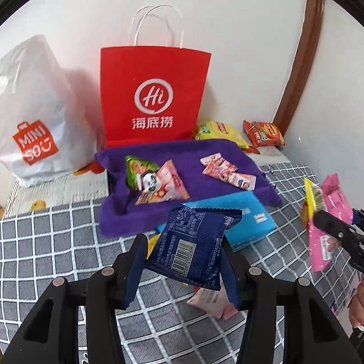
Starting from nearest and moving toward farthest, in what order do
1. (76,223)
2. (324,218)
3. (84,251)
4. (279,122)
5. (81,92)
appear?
(324,218) < (84,251) < (76,223) < (81,92) < (279,122)

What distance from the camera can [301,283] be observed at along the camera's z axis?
0.190ft

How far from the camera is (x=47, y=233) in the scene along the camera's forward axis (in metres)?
0.23

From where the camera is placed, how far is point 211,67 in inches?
17.05

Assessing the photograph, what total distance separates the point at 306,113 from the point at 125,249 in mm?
788

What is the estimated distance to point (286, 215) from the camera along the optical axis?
343 millimetres

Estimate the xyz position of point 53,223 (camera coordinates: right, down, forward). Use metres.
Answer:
(-0.230, 0.070, 0.239)

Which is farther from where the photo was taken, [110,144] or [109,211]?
[110,144]

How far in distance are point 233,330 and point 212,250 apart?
17.7 centimetres

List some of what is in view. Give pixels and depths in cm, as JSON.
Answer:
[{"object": "purple cloth", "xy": [189, 157], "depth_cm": 44.0}, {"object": "pink panda packet", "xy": [161, 188], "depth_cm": 29.6}, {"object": "blue box", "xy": [251, 224], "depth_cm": 24.4}, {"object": "checked bedspread", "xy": [44, 238], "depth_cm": 21.6}, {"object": "orange packet", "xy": [263, 134], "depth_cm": 58.6}, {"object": "red paper bag", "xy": [153, 95], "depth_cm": 33.8}]

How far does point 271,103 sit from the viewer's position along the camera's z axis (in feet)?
2.00

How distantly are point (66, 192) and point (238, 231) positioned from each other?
0.34 metres

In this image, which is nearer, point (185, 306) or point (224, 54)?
point (185, 306)

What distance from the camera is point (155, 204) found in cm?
30.9

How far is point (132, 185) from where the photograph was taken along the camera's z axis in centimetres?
32.1

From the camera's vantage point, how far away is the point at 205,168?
16.48 inches

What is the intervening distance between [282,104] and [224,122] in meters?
0.31

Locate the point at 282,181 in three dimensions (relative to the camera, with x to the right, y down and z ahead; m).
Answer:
(0.288, -0.007, 0.438)
